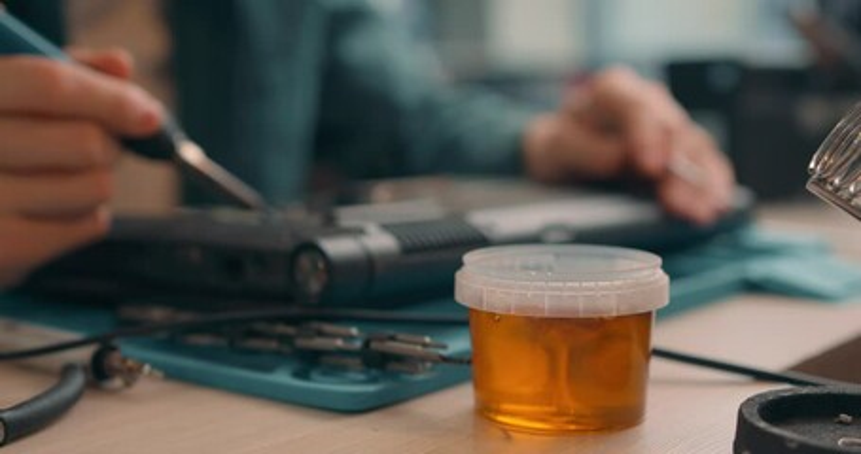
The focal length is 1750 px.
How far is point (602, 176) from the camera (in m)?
1.002
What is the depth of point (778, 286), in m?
0.853
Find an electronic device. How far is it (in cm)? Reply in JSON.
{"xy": [358, 241], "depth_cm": 69.5}
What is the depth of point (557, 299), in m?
0.591
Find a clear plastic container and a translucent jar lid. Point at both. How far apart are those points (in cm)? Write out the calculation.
Clear plastic container: pixel (561, 333), depth ≈ 59.3 cm
Translucent jar lid: pixel (562, 280), depth ≈ 59.4 cm
Difference in the image plane ≈ 1.8 cm
Depth difference = 59.4 − 59.3 = 0.1 cm
Straight-line distance = √(difference in the image plane² + depth difference²) = √(1.8² + 0.1²) = 1.8 cm
